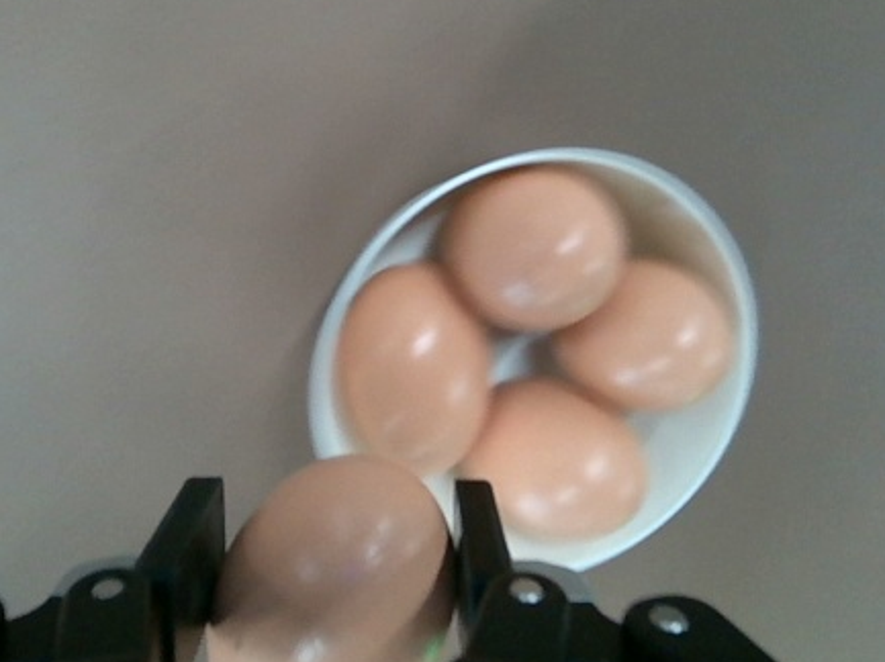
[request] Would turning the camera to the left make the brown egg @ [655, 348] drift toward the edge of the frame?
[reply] yes
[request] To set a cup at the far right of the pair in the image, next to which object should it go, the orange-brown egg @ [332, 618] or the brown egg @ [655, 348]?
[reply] the brown egg
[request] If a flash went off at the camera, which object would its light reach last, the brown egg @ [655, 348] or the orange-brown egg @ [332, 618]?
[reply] the brown egg
